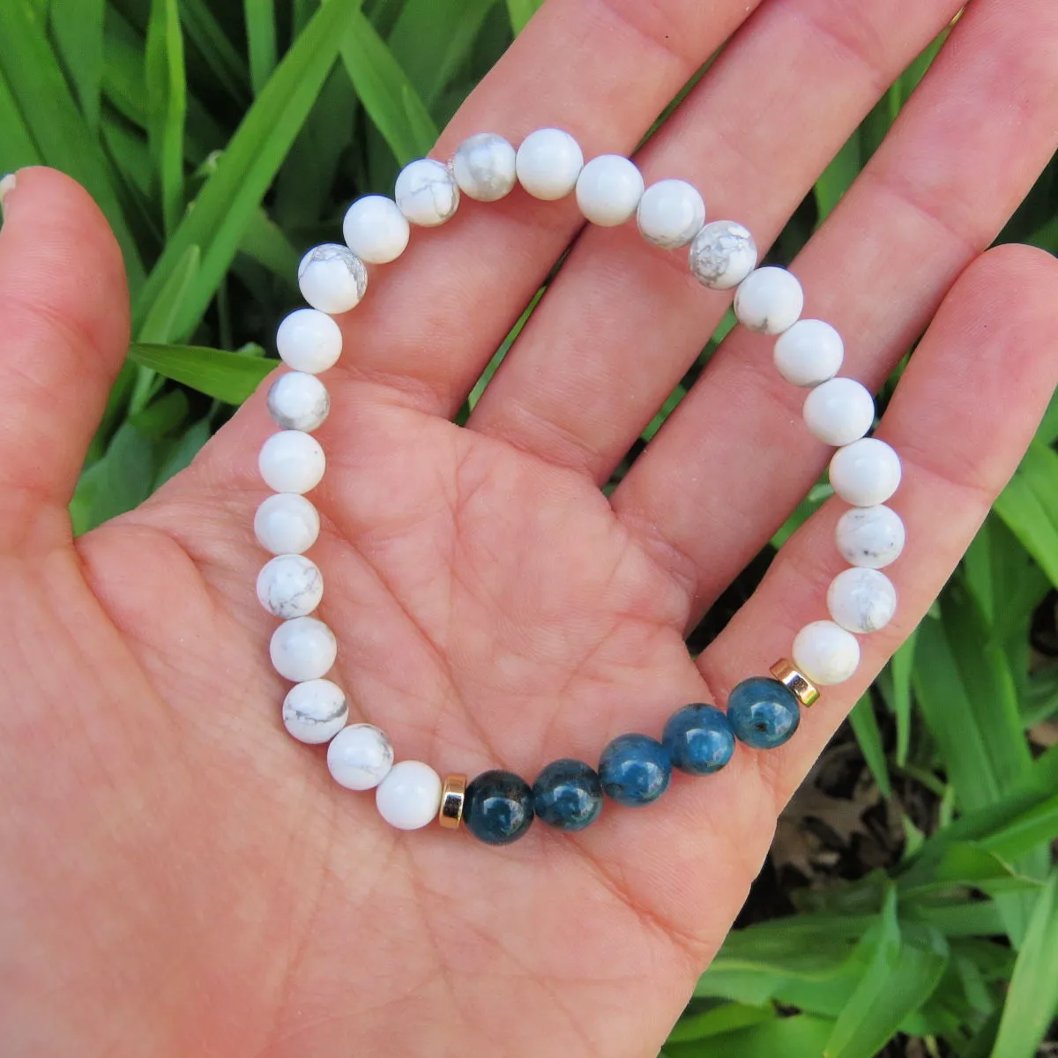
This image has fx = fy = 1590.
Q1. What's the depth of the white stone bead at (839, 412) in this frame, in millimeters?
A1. 153 millimeters

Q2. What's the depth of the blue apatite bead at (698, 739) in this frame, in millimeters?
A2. 147 millimeters

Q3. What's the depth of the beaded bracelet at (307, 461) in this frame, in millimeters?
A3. 152 millimeters

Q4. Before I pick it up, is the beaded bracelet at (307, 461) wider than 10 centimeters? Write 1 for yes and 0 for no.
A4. 0

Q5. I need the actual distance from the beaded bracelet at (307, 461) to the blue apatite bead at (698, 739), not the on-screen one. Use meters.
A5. 0.046 meters

